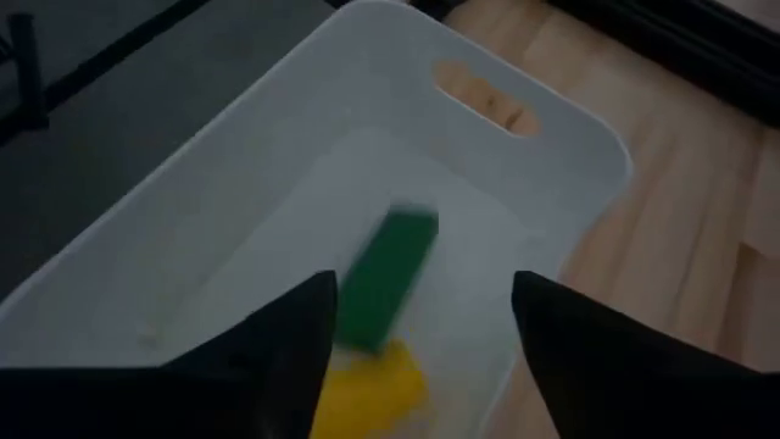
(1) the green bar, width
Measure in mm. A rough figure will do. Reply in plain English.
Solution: Around 28 mm across.
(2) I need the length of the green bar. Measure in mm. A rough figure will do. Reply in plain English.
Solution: Probably 75 mm.
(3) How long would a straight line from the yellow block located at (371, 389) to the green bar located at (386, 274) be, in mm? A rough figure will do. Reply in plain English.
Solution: Looks like 49 mm.
